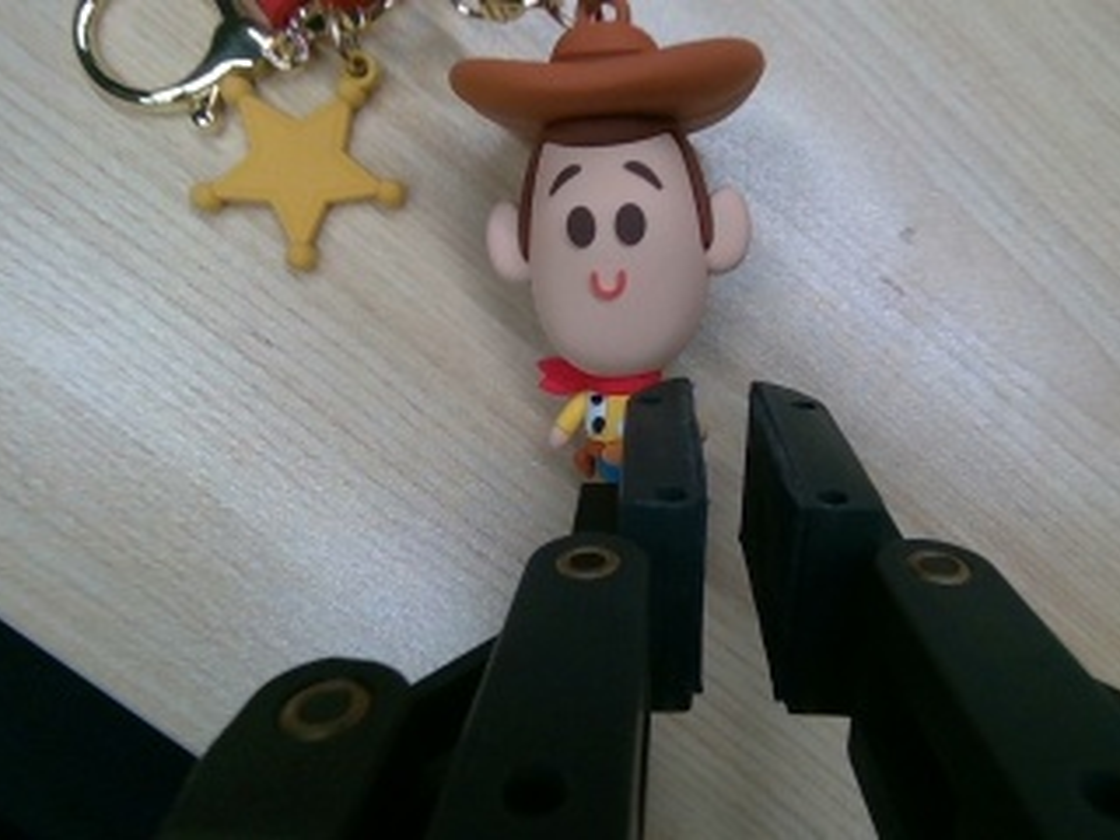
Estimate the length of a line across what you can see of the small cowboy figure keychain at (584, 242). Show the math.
Physical size: about 3.1 cm
Endpoints: (495, 262), (744, 208)
Size in pixels = sqrt((744 - 495)^2 + (262 - 208)^2) = 255 px
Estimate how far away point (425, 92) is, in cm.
11.8
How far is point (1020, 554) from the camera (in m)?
0.127
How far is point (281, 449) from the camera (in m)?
0.113
